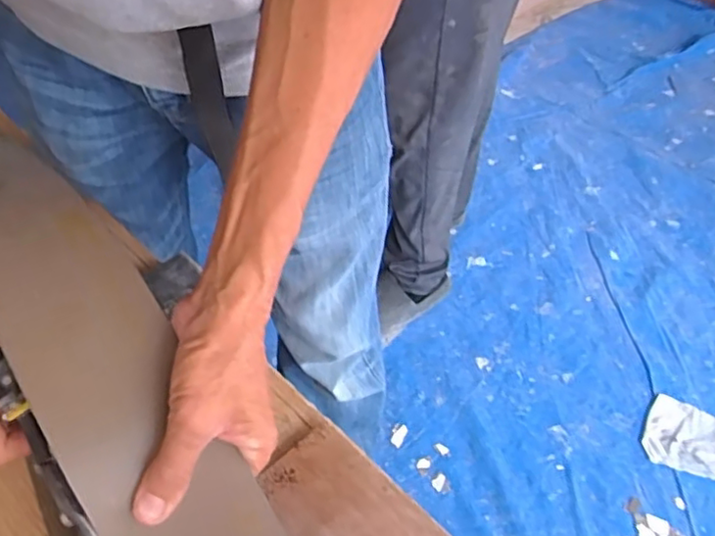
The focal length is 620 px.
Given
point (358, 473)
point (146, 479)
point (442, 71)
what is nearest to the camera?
point (146, 479)

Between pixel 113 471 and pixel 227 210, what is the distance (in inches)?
6.03

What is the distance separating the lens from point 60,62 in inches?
18.64

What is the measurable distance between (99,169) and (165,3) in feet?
0.982

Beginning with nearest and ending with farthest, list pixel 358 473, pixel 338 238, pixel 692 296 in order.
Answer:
pixel 358 473
pixel 338 238
pixel 692 296

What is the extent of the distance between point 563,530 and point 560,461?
125mm

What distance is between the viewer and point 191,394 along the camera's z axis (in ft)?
1.013

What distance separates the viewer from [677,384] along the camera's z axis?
1253 millimetres

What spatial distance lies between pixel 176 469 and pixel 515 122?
165.0 cm

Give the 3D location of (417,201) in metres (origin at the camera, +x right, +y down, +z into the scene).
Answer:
(0.108, -0.120, 1.132)

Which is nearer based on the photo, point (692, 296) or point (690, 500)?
point (690, 500)

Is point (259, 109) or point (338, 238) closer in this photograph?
point (259, 109)

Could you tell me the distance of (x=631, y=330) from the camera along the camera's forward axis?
52.07 inches

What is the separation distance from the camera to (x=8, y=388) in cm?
33.3

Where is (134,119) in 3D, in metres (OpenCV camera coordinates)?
(-0.192, -0.128, 0.529)

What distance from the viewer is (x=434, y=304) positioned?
1.292 meters

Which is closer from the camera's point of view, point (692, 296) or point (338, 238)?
point (338, 238)

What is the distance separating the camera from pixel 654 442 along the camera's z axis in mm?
1151

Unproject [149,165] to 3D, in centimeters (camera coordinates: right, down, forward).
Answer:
(-20.0, -9.9, 58.9)

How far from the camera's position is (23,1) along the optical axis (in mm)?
435

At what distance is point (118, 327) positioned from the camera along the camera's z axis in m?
0.347

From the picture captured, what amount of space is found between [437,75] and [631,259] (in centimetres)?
73.5

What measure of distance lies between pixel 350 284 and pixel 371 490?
0.893ft
